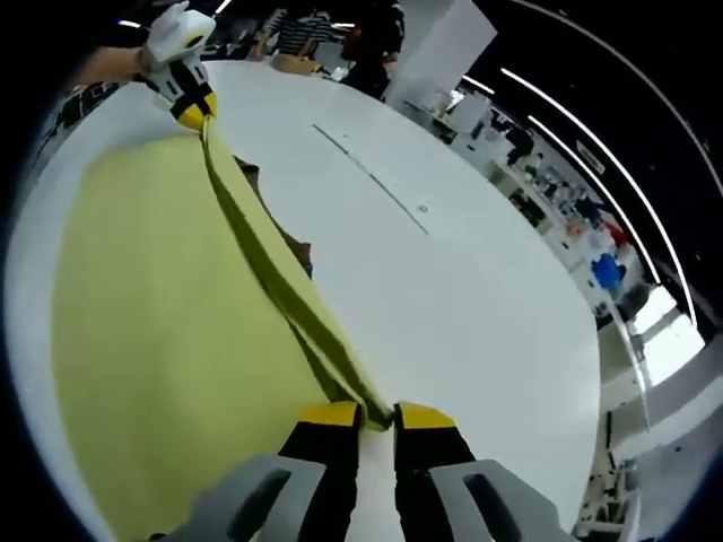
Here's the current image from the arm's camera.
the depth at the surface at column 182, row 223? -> 0.132 meters
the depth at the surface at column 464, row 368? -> 0.170 meters
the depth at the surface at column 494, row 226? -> 0.405 meters
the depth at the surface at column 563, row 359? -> 0.255 meters
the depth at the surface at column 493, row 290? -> 0.259 meters
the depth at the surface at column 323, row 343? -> 0.124 meters
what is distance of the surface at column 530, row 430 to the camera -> 0.158 meters
